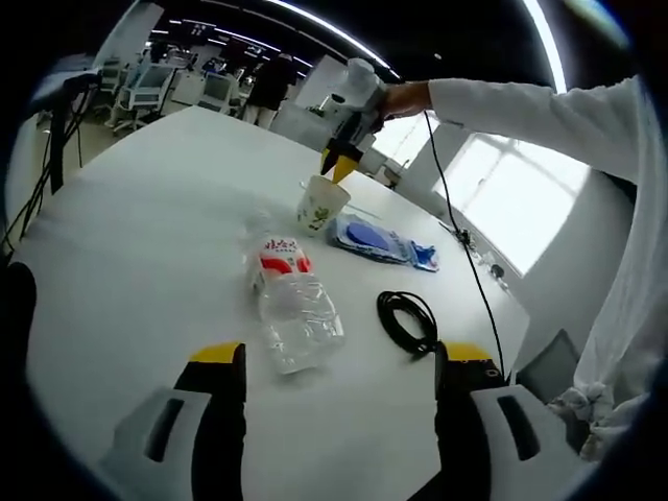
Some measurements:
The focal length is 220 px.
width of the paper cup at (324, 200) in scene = 2.3 in
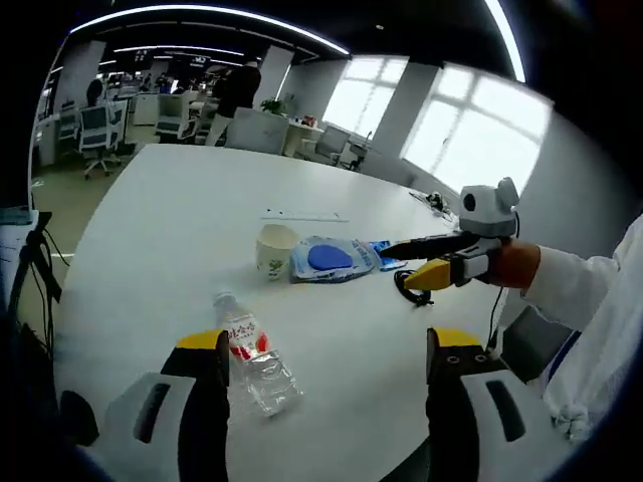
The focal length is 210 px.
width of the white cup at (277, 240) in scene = 2.1 in
